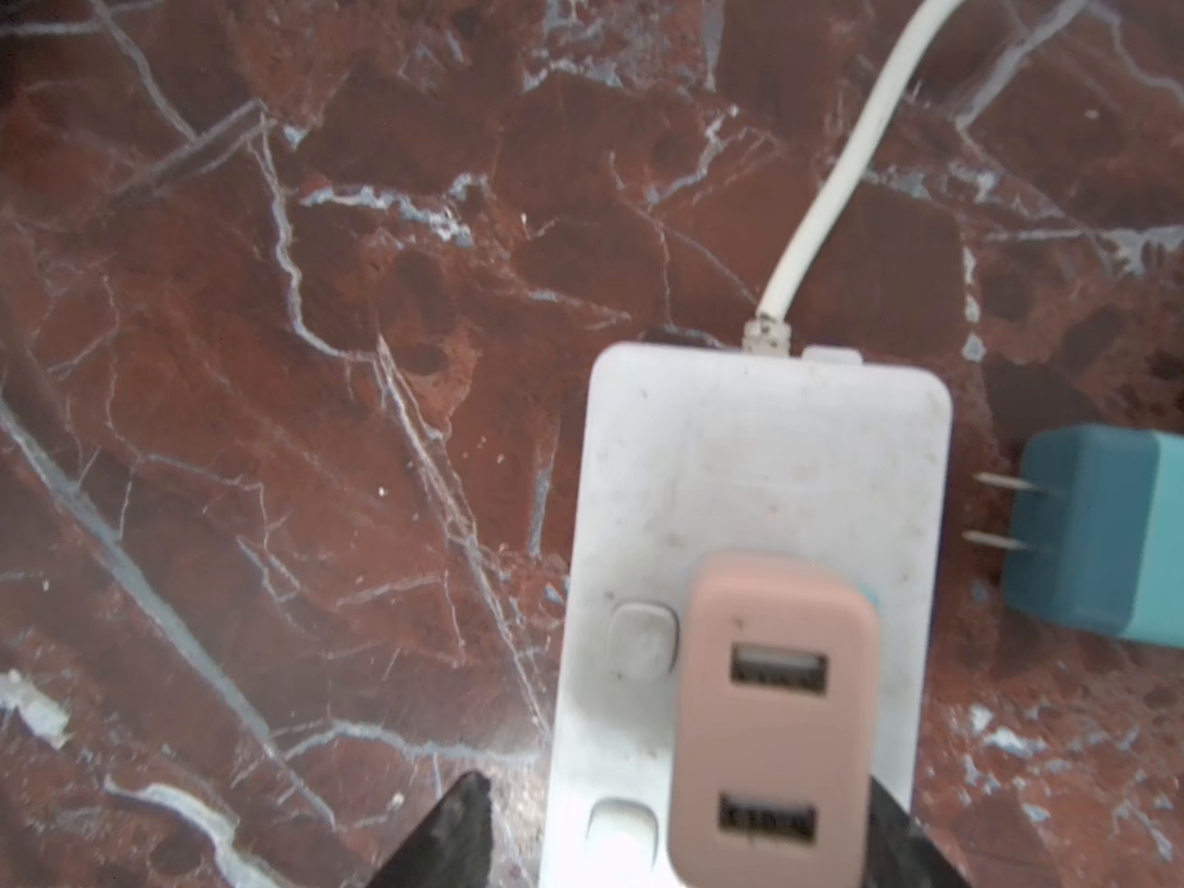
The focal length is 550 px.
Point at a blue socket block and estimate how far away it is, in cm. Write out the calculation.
Location: (1165, 525)
Edge pixels: (1140, 640), (1176, 436)
Apparent span = √((1176 − 1140)² + (640 − 436)²) = 207 px
Real span ≈ 4.0 cm
Distance = focal length × real span ÷ apparent span = 550 × 4.0 ÷ 207 = 10.6 cm
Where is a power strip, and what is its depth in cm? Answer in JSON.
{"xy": [741, 451], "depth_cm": 11.9}
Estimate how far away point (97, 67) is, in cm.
17.4
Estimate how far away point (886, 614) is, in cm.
11.4
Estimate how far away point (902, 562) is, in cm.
11.4
